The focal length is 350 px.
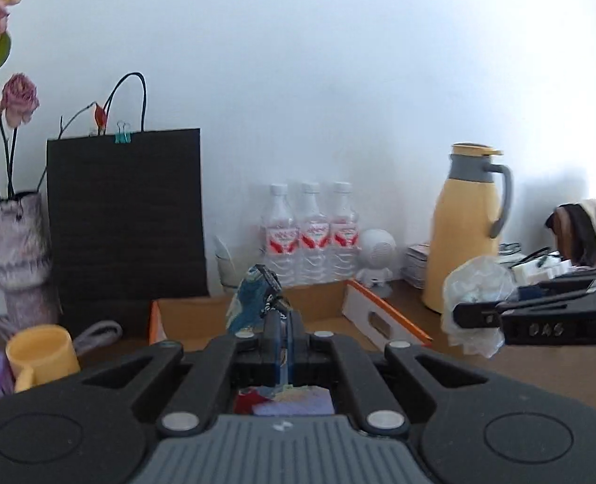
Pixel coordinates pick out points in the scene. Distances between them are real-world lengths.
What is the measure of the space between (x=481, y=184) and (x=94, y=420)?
0.628 m

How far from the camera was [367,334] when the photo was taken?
21.28 inches

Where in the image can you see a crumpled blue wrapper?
[255,298]

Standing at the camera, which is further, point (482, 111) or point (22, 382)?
point (482, 111)

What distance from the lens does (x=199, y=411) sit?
6.1 centimetres

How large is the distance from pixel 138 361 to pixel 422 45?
2.690 ft

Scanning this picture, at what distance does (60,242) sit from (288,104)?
18.39 inches

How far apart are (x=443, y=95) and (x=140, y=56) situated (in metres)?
0.651

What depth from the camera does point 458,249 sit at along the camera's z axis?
1.900ft

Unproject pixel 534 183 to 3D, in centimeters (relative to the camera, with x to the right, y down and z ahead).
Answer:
(72.7, -17.3, 88.8)

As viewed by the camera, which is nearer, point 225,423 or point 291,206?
point 225,423

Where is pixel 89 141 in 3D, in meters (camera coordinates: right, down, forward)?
(-0.314, -0.152, 0.448)

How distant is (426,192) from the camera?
76.7 centimetres

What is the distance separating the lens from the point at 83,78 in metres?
0.490

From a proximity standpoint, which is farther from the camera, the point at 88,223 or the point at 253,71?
the point at 253,71

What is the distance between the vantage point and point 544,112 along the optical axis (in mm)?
842

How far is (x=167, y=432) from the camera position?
5.4cm

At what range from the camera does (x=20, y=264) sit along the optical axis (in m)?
0.435
